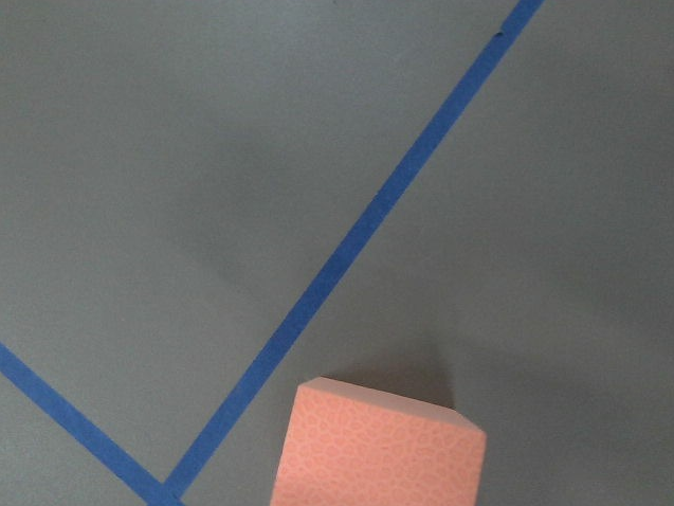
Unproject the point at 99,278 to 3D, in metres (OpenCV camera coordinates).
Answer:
(-0.115, 0.013, 0.238)

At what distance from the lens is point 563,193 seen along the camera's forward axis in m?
0.228

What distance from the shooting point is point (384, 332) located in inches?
8.78

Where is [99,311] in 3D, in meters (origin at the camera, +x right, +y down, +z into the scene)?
(-0.113, 0.028, 0.235)

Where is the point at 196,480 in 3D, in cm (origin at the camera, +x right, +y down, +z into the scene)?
(-6.3, 10.1, 21.8)

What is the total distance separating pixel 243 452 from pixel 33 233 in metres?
0.150

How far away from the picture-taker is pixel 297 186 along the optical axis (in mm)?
238

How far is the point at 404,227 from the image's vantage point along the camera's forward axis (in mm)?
231

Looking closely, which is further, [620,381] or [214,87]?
[214,87]

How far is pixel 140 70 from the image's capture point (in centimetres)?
25.6

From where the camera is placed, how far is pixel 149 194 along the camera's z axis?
24.3cm

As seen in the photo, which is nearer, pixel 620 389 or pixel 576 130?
pixel 620 389

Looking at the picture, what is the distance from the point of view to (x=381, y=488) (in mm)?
153

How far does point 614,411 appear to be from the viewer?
0.210 m

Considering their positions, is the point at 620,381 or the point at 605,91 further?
the point at 605,91

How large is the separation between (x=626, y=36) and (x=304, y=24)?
0.525 feet

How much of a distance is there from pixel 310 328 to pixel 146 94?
0.483 ft

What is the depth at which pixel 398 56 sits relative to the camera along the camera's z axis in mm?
247

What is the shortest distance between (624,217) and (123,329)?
0.783ft

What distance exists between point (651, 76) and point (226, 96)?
207 millimetres

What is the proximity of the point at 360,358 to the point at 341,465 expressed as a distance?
7.0 centimetres
